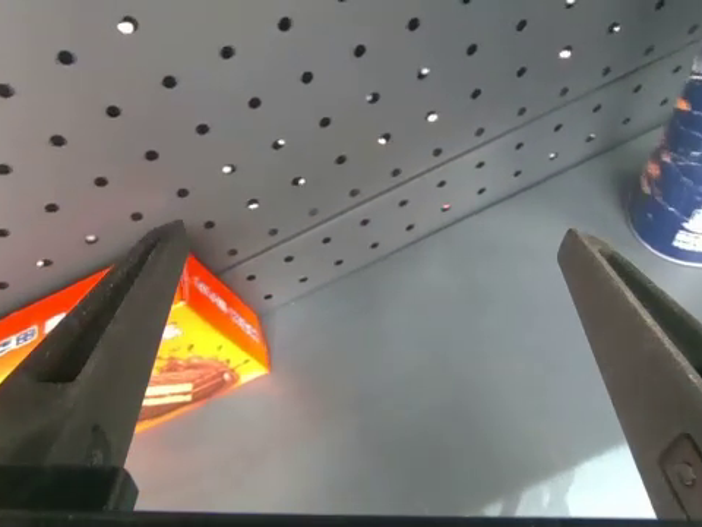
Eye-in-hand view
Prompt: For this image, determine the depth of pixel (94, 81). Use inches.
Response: Seen from the camera, pixel (94, 81) lies at a depth of 6.6 in.

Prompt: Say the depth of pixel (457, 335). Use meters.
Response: From where the picture was taken, pixel (457, 335) is about 0.269 m away.

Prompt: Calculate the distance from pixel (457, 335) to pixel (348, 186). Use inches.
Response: Straight-line distance, pixel (457, 335) to pixel (348, 186): 4.0 in.

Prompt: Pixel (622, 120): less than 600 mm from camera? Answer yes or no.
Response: Yes

